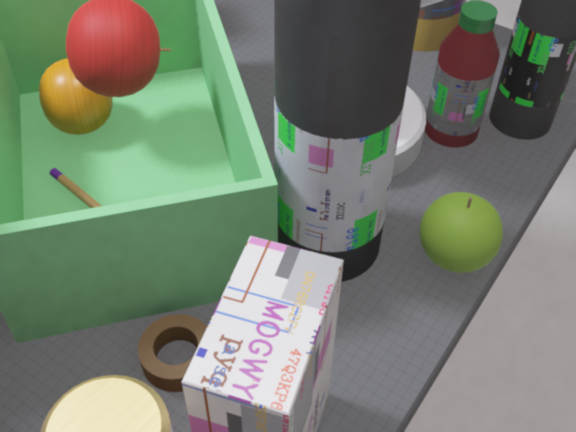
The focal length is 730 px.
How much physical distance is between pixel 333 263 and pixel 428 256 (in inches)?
8.72

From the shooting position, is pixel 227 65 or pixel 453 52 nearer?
pixel 227 65

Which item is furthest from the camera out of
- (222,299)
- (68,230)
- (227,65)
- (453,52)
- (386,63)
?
(453,52)

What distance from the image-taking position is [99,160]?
0.669m

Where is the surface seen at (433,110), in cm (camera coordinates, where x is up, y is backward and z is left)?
(9.7, -67.6, -13.4)

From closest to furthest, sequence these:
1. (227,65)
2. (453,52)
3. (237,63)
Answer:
(227,65) < (453,52) < (237,63)

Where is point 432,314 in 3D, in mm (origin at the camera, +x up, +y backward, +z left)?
(-76, -566, -112)

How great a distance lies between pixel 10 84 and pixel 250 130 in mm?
288

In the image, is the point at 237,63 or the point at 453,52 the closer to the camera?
the point at 453,52

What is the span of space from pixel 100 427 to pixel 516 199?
423 mm

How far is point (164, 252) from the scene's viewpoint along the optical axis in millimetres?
511

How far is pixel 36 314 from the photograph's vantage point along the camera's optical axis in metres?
0.525

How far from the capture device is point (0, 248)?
1.534ft

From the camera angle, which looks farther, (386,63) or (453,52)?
(453,52)

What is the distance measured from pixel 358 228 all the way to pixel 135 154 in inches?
9.62

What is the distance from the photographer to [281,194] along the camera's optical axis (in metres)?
0.541

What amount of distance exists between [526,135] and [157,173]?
1.142 feet

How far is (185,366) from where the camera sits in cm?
51.2

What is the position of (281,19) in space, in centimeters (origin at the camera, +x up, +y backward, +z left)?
(11.5, -43.1, 0.4)

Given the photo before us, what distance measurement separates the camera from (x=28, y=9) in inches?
26.19

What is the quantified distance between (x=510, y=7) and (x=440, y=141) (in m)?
1.565

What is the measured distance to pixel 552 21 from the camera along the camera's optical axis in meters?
0.603

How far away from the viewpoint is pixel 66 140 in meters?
0.686
